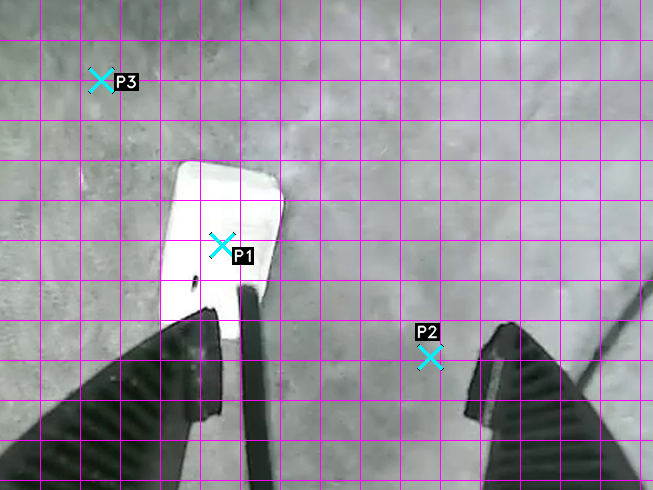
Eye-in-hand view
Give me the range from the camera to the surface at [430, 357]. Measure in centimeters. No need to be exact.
around 25 cm

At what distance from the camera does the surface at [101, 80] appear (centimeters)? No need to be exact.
around 19 cm

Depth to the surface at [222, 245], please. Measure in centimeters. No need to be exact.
around 21 cm

